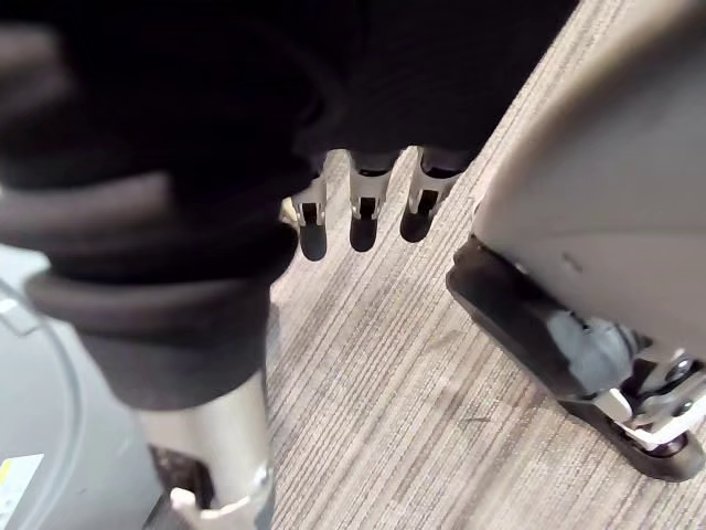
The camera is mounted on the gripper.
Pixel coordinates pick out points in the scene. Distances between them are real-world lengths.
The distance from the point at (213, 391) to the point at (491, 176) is 0.462 m.
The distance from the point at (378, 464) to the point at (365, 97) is 0.443 m.
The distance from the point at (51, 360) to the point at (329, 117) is 0.341 m.
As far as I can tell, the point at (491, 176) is 0.442 m from the camera.
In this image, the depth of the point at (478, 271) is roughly 0.151 m.
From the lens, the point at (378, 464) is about 0.415 m away.
